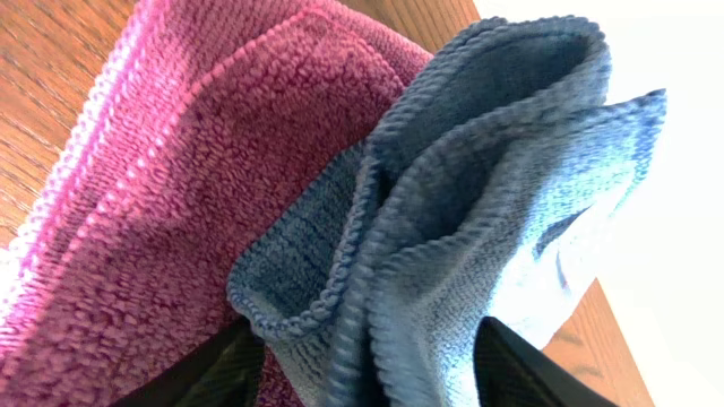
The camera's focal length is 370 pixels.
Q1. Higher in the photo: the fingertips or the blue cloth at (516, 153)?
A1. the blue cloth at (516, 153)

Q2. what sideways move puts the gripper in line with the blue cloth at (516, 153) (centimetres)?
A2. right: 4 centimetres

